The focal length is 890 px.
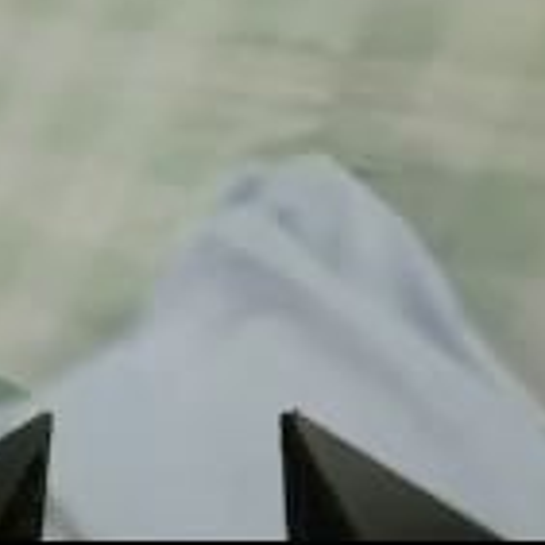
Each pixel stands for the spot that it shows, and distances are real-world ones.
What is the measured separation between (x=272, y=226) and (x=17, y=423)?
0.503 ft

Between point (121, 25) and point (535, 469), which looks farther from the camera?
point (121, 25)

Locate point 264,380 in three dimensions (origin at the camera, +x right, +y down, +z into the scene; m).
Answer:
(-0.003, 0.043, 0.357)

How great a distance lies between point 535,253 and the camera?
318 millimetres

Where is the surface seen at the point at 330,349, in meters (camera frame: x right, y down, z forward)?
(0.022, 0.030, 0.348)

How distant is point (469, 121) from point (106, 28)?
0.675 feet

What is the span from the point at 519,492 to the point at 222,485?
0.367 ft

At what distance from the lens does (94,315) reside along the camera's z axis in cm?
40.2

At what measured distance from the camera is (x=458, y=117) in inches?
13.60

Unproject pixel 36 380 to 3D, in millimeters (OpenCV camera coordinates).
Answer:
(-111, 51, 409)

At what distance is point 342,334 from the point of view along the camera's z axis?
34.8 centimetres

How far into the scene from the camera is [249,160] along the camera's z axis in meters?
0.387

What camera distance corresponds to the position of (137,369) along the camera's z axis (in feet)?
1.265

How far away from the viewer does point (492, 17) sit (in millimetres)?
351

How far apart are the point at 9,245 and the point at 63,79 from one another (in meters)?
0.093

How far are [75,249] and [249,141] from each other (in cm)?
10.0

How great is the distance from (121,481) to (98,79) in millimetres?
203

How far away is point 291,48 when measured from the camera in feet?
1.290

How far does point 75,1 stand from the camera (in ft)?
1.544
